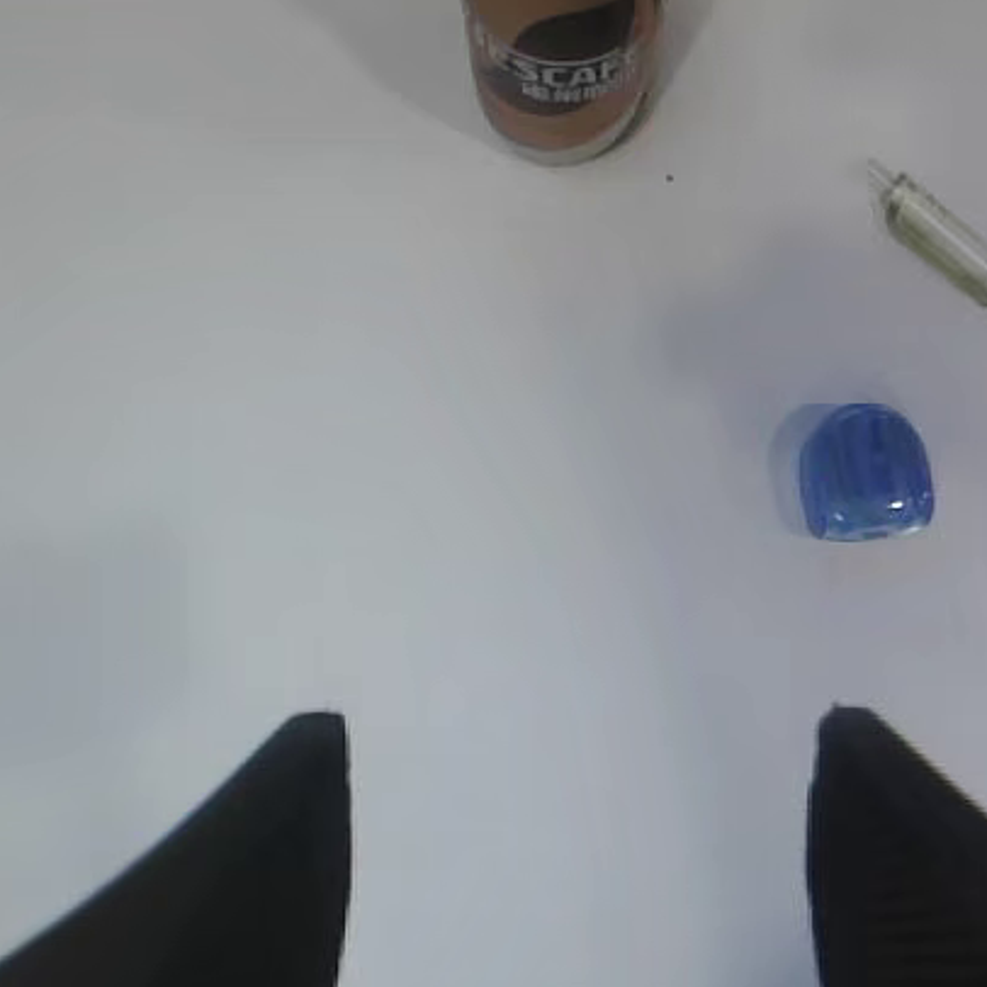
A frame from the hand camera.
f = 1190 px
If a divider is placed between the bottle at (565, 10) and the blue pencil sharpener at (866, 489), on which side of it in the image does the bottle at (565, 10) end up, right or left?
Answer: left
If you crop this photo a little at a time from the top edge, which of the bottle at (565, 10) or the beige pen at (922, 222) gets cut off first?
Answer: the bottle
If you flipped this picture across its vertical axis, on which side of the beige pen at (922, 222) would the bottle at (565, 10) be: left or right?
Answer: right
